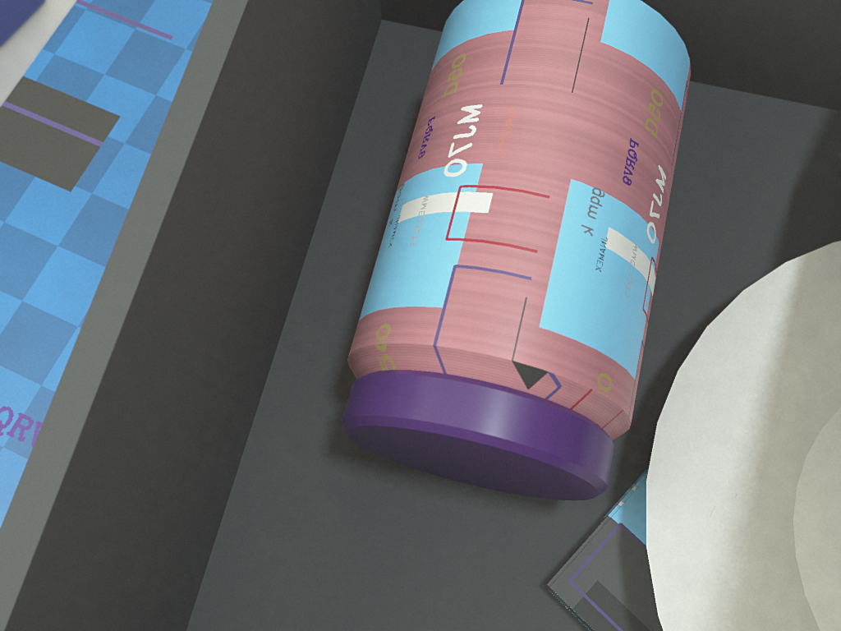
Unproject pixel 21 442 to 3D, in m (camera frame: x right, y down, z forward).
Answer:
(-0.132, 0.042, 0.277)

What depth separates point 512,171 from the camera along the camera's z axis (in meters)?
0.215

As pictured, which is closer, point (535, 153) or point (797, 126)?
point (535, 153)

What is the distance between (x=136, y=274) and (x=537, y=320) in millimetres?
92

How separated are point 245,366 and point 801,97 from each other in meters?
0.224

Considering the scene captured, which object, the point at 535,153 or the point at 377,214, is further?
the point at 377,214

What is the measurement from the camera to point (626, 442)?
27.1 cm

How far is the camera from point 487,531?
0.862 feet

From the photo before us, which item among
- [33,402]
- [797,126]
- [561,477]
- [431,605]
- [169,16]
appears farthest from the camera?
[169,16]

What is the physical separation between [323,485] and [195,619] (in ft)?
0.182

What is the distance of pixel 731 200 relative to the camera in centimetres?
30.0

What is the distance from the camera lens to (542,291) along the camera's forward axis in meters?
0.204

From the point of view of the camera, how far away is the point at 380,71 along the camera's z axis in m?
0.320

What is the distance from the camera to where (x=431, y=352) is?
0.666 ft

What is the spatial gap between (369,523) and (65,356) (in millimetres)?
120

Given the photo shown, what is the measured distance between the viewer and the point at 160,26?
0.332 m

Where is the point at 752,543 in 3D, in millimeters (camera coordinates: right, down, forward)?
(94, 65, 237)
